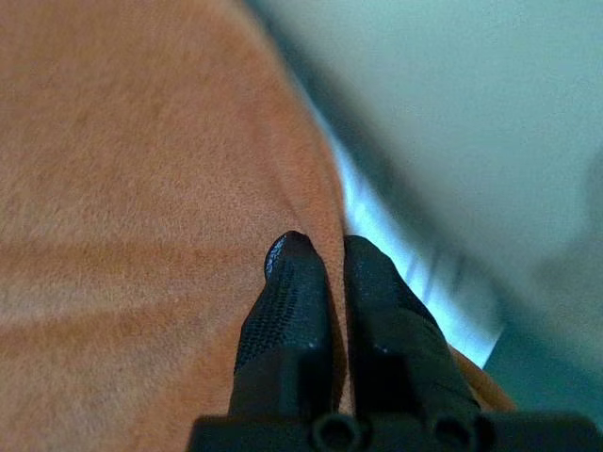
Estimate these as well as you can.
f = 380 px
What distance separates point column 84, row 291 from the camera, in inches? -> Roughly 3.8 inches
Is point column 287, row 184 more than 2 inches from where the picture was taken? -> Yes
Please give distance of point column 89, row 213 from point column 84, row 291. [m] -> Roughly 0.020 meters
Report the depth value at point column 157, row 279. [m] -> Roughly 0.097 meters
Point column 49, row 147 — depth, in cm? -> Roughly 10.0 centimeters
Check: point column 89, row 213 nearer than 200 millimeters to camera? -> Yes
